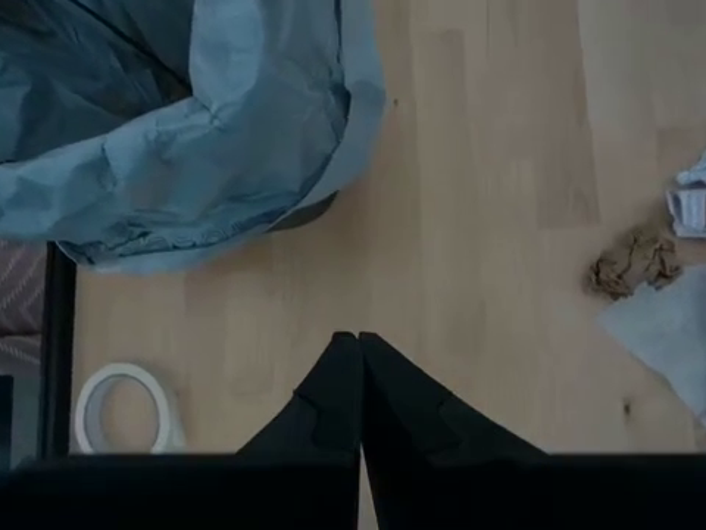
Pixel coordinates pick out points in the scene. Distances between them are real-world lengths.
the spot at (159, 28) to the spot at (127, 39) straight line: 2.4 cm.
depth of the spot at (314, 225): 41.3 cm.
the spot at (108, 255) camera range: 30.8 cm.
farthest of the spot at (384, 181) and the spot at (668, 287): The spot at (384, 181).
the spot at (127, 39) range from camera: 31.2 cm.
the spot at (11, 349) depth (from camera): 98.0 cm.
viewer distance to the spot at (159, 28): 32.2 cm.
